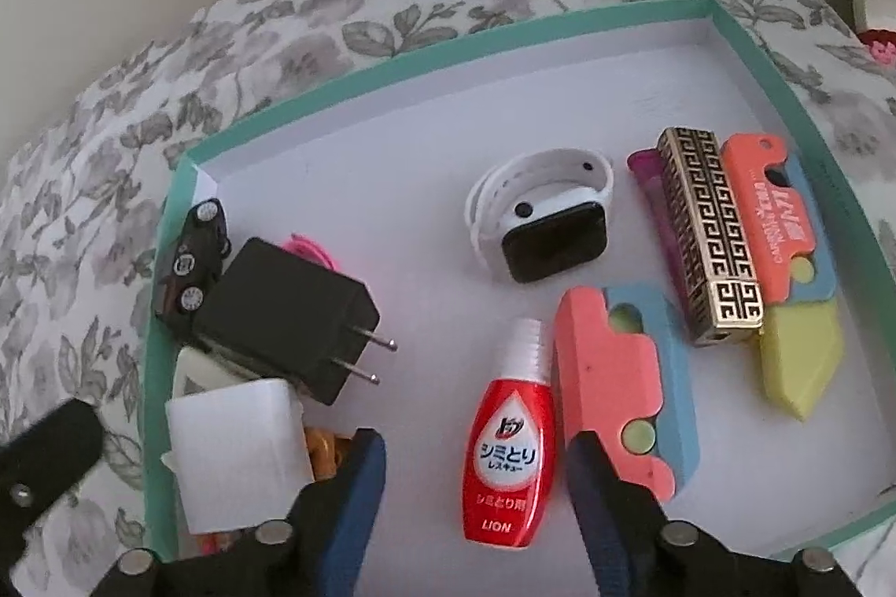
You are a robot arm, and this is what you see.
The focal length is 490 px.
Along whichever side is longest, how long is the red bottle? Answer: 72 millimetres
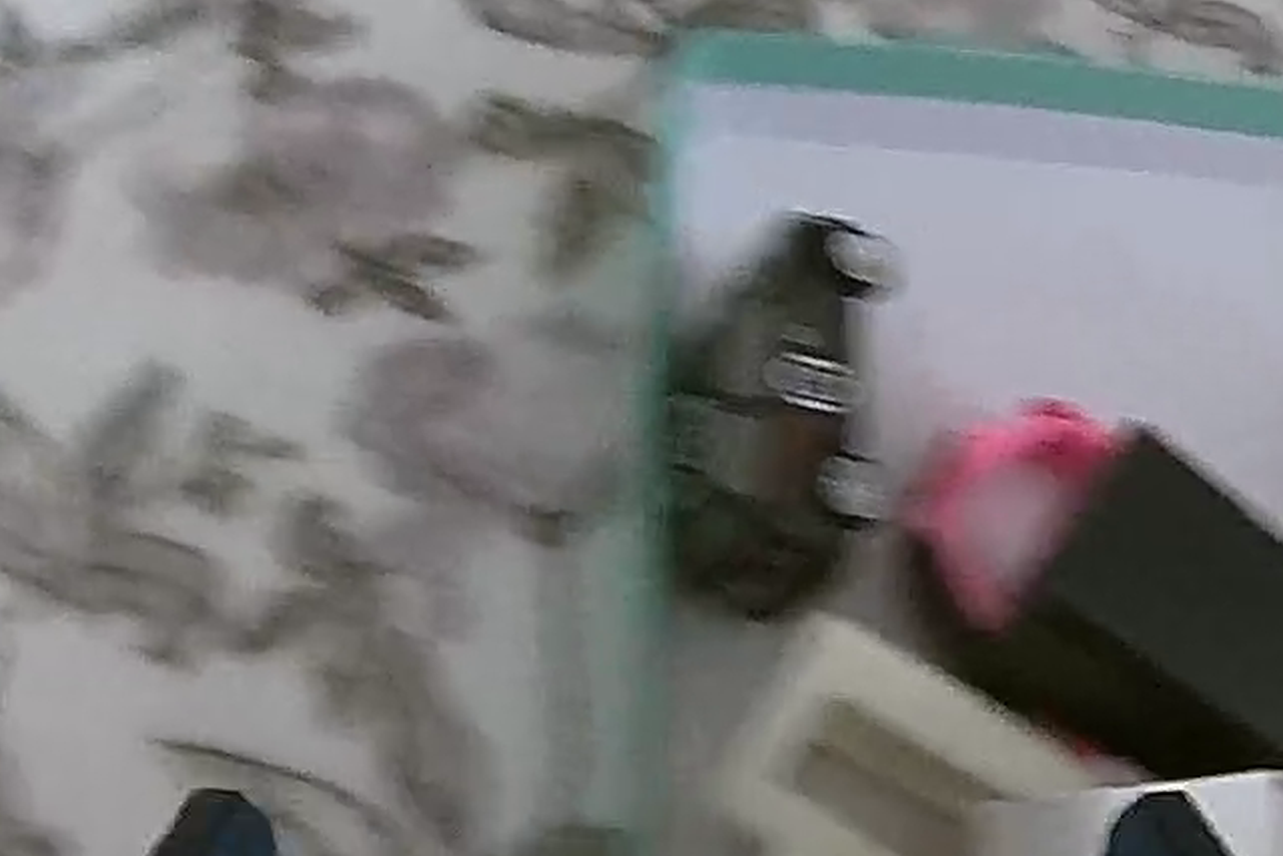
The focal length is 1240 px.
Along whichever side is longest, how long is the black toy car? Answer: 68 millimetres
